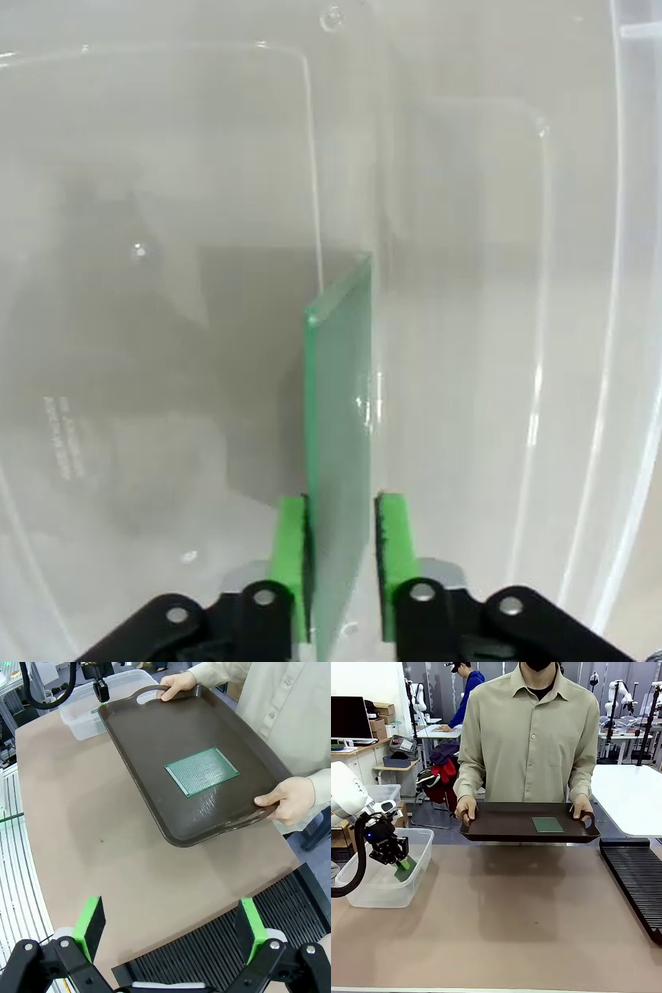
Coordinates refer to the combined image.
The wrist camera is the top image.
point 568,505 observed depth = 0.288 m
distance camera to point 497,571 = 0.278 m
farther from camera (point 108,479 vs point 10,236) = Point 108,479
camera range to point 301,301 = 0.191 m
